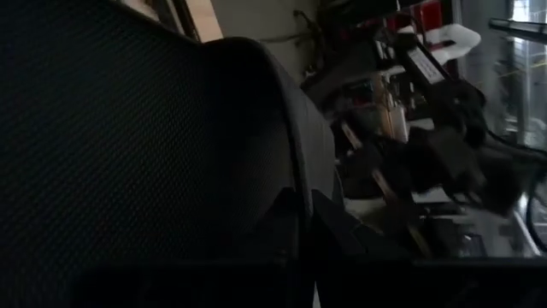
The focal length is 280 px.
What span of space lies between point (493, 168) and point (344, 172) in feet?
0.513

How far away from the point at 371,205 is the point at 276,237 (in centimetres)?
26.6

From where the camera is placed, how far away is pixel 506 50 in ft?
10.777

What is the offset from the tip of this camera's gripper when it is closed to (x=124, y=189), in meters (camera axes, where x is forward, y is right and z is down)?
(0.002, -0.071, -0.006)

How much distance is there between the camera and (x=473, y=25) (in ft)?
10.986

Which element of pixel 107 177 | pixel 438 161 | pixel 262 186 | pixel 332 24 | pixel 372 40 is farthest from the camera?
pixel 332 24

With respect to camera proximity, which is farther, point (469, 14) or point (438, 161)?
point (469, 14)

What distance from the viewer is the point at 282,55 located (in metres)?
2.853

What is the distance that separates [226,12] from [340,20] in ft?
5.520

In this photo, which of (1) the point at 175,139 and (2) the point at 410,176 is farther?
(2) the point at 410,176

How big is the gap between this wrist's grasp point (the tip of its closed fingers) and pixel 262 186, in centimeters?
4.6

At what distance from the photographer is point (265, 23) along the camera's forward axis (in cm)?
262.5

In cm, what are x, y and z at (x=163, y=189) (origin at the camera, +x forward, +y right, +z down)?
(12.2, -4.9, 1.4)

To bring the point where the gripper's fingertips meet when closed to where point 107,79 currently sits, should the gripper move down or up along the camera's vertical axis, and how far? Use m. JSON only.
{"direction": "up", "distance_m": 0.051}

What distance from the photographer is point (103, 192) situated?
0.351 ft

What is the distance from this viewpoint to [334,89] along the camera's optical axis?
0.566 m

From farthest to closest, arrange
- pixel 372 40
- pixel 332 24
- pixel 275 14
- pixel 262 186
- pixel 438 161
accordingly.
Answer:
pixel 332 24 → pixel 275 14 → pixel 372 40 → pixel 438 161 → pixel 262 186

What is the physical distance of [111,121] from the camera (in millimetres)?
112

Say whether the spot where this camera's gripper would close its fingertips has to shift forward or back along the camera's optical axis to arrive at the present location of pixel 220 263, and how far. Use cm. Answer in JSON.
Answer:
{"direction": "back", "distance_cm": 7.5}

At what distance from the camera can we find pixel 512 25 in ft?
10.497

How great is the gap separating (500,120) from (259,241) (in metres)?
4.364

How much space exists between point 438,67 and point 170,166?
433mm

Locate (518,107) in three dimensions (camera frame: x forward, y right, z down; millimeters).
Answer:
(3260, 2897, -590)

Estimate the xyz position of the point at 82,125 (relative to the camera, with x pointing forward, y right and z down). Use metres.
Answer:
(0.106, -0.074, -0.012)

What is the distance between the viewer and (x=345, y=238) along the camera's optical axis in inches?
2.63

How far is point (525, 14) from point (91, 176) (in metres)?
4.493

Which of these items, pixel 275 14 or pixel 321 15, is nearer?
pixel 275 14
